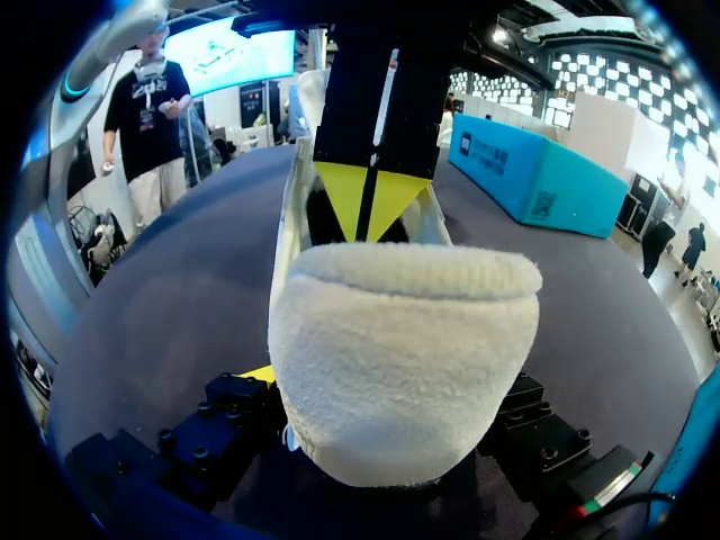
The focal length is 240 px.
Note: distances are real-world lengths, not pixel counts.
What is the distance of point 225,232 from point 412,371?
29.9cm

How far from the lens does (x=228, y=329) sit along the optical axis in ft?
0.499

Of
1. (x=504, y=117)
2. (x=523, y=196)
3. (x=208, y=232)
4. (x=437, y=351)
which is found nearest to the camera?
(x=437, y=351)

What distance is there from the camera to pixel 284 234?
9.0 cm

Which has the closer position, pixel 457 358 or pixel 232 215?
pixel 457 358

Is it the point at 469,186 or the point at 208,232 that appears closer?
the point at 208,232

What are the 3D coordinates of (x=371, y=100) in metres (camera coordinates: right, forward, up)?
(-0.001, 0.067, 0.062)

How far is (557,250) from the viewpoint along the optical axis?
0.863 ft

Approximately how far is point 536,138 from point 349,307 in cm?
35.3

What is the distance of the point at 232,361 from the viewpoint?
0.133 m

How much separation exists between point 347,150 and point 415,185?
28mm

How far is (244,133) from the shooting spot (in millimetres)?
3141

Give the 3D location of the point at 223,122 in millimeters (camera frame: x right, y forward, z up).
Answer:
(-2605, 2767, 2638)

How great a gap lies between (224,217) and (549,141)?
471 millimetres

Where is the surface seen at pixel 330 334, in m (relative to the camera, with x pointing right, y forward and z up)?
(-0.010, 0.049, -0.013)

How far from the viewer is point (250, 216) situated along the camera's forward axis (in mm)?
286

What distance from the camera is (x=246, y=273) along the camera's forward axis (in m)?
0.199

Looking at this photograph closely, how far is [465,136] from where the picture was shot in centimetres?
44.8

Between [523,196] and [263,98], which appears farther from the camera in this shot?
[263,98]

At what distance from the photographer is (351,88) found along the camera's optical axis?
0.210ft

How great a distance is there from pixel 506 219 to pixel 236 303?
1.187 feet

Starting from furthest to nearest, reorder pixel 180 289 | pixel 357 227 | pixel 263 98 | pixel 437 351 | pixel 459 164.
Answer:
pixel 263 98 > pixel 459 164 > pixel 180 289 > pixel 357 227 > pixel 437 351

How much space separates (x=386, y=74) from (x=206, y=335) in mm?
197
